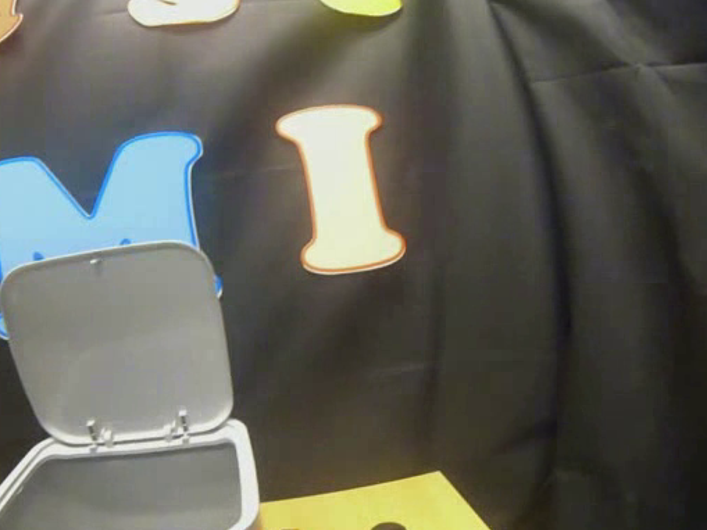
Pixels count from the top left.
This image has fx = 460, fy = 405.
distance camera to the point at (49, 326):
30.4 centimetres
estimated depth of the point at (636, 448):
58.7 centimetres
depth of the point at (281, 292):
64.0 centimetres
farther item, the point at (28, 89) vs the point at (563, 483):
the point at (563, 483)
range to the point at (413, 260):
71.2 centimetres
